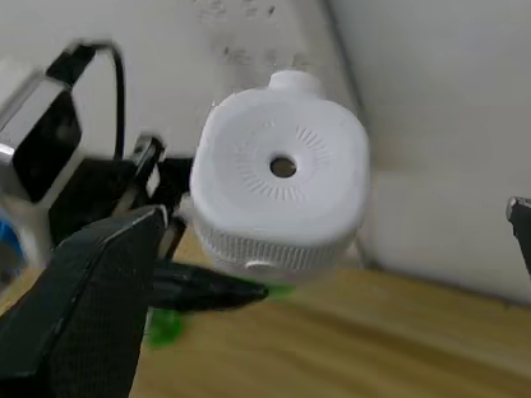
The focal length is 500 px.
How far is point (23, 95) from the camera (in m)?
0.21
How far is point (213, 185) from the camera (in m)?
0.14
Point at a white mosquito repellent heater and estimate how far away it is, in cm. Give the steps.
Position in the image: (280, 174)
Edges: (195, 156), (367, 197)
Apparent size = √((367 − 195)² + (197 − 156)²) = 177 px
Real size ≈ 5.1 cm
Depth = focal length × real size ÷ apparent size = 500 × 5.1 ÷ 177 = 14.4 cm
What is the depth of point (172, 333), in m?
0.49
